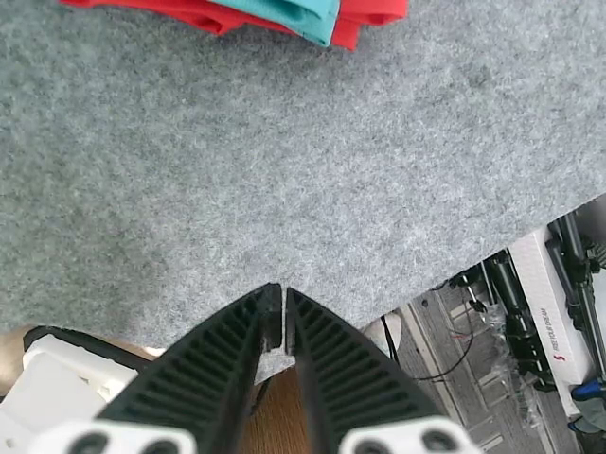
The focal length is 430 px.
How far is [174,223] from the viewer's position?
21.5cm

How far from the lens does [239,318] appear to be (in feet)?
0.378

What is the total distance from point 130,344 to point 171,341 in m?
0.021

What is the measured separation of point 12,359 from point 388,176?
0.714 ft

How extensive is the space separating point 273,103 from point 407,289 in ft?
0.438

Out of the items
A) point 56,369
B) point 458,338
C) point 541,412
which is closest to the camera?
point 56,369

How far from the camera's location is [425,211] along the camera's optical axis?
246 mm

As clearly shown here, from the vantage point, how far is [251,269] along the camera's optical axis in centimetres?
23.0

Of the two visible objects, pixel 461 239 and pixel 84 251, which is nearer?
pixel 84 251

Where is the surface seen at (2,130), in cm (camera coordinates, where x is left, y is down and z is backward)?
(13.7, -4.3, -18.8)

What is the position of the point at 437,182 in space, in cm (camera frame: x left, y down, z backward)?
(-7.1, -2.6, -24.2)

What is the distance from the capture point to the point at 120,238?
0.211 meters

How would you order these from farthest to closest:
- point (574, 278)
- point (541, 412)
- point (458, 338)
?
point (541, 412)
point (458, 338)
point (574, 278)

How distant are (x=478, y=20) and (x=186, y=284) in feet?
0.676

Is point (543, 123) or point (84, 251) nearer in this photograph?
point (84, 251)

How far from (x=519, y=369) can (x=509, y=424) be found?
194 millimetres

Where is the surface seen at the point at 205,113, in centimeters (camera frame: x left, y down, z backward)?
(5.1, -5.5, -20.5)

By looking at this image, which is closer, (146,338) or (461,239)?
(146,338)

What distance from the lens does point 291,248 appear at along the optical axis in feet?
0.763

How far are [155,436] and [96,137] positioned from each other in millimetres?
164

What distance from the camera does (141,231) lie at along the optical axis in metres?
0.212

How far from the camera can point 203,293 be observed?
228 millimetres

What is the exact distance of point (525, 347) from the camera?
1.118m
